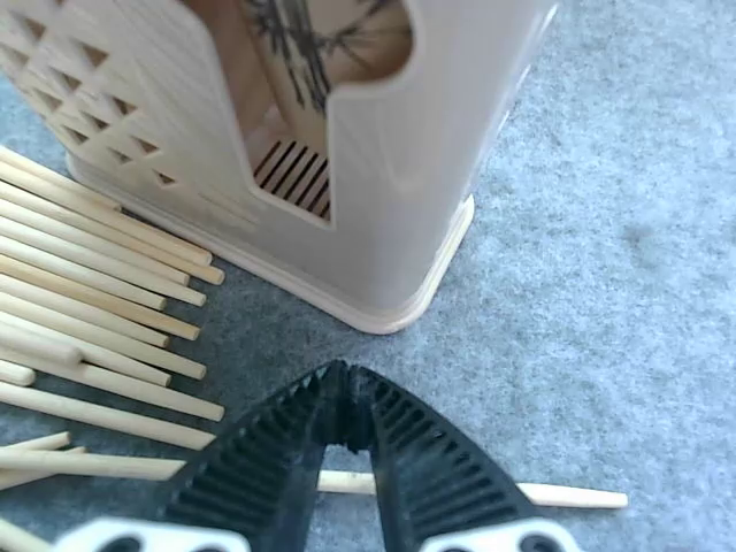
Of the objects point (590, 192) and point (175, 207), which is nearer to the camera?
point (175, 207)

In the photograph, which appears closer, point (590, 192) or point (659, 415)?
point (659, 415)

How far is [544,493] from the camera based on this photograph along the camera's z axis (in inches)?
6.10

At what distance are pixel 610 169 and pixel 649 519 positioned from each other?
0.128m

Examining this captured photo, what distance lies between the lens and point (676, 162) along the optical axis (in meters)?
0.213

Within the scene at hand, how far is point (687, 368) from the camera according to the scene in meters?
0.177

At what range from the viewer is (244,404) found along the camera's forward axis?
16.0 cm

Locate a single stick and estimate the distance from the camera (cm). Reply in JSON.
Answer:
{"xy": [564, 496], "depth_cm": 15.5}

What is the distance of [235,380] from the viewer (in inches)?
6.41

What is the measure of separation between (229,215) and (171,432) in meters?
0.066

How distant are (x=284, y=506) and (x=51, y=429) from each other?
0.359 ft

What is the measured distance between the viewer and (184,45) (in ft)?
0.295

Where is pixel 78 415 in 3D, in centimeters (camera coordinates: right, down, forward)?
(-8.9, 4.1, 15.2)

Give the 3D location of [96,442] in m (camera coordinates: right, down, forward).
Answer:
(-0.084, 0.049, 0.153)

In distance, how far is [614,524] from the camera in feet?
0.507

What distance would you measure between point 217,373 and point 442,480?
0.321ft

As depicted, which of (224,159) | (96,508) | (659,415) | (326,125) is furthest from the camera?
(659,415)

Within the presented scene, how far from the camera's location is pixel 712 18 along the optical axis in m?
0.253
